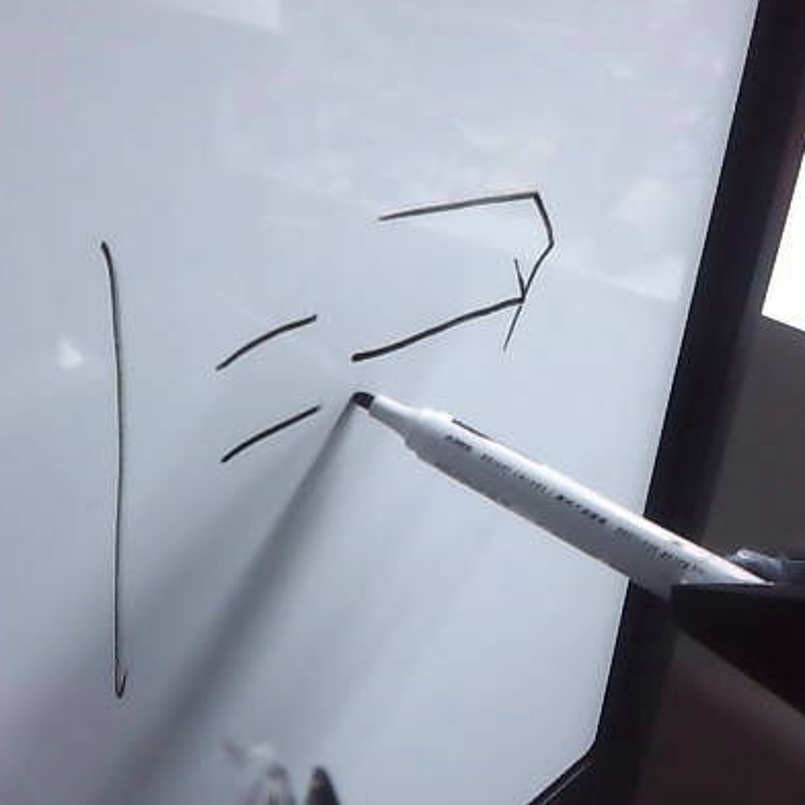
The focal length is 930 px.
I want to know how far the slim white marker pen is from the camera. Answer: About 0.231 metres.
Is the breadth of the slim white marker pen smaller than 0.03 metres? (yes/no) Answer: Yes.
What is the real-world size of the slim white marker pen at its longest? Answer: About 0.109 metres.
